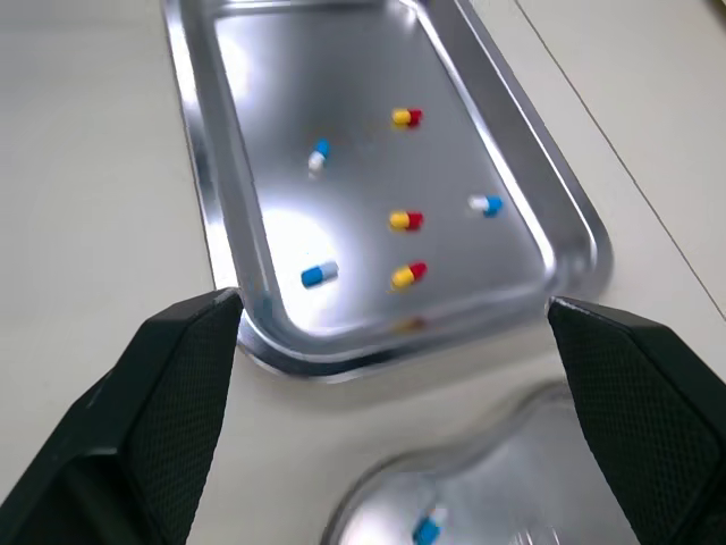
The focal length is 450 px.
(1) From where this photo was taken, how far away is point (610, 455)?
Solution: Approx. 7.8 cm
(2) Length of the straight line joining point (497, 173) and point (118, 252)?
Solution: Approx. 22.3 cm
(3) Range to point (604, 195)?
Solution: Approx. 28.4 cm
(4) Nearer to camera: point (118, 259), or point (428, 41)?
Solution: Point (118, 259)
(5) what is distance of point (497, 173) to the camera
Solution: Approx. 27.8 cm
(6) how about point (118, 252), is it farther than 10 cm from the camera
Yes or no?
Solution: Yes
(7) how far is point (481, 50) from point (118, 259) in real life
Solution: Approx. 25.8 cm
